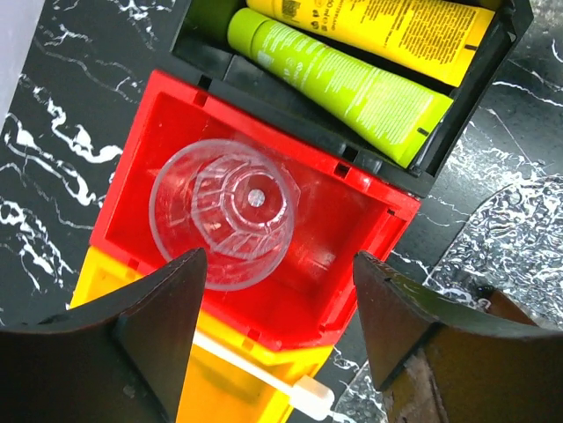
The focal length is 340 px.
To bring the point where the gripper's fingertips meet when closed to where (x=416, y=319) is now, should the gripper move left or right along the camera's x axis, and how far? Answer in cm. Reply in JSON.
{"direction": "right", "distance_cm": 3.4}

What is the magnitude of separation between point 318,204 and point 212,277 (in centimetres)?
10.2

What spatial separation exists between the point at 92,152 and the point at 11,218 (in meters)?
0.12

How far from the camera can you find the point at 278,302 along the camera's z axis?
0.24 meters

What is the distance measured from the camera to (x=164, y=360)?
0.10 metres

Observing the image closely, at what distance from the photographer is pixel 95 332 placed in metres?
0.06

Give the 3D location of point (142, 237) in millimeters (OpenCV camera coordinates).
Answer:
(-96, 16, 235)

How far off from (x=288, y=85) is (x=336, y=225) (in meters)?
0.11

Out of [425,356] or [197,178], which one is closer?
[425,356]

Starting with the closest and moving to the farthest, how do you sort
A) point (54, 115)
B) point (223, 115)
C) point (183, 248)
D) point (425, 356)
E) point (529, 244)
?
point (425, 356)
point (223, 115)
point (183, 248)
point (529, 244)
point (54, 115)

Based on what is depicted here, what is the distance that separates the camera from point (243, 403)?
307 mm

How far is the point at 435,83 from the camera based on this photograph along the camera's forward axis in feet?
0.67

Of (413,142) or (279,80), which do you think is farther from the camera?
(279,80)

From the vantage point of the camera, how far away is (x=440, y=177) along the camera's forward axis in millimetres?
248

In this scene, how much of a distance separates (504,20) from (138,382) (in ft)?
0.78

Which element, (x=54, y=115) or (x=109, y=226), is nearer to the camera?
(x=109, y=226)

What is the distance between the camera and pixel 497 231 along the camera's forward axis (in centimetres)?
24.5

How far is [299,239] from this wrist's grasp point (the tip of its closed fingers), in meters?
0.13

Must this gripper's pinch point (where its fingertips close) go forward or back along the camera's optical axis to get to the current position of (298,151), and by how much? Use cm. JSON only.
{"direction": "forward", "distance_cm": 3.6}

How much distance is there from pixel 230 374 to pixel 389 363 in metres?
0.24

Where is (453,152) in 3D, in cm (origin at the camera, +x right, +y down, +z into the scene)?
(12.2, -4.4, 24.3)

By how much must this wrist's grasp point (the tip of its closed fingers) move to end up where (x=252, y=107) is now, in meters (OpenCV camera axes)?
(-0.015, -0.078, 0.037)

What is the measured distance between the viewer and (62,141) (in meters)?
0.30

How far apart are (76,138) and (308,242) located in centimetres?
22.4

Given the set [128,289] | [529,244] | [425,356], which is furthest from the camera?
[529,244]

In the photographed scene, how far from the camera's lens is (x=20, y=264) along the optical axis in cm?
33.8

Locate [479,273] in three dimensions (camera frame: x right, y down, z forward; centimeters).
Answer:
(14.6, 4.4, 25.3)
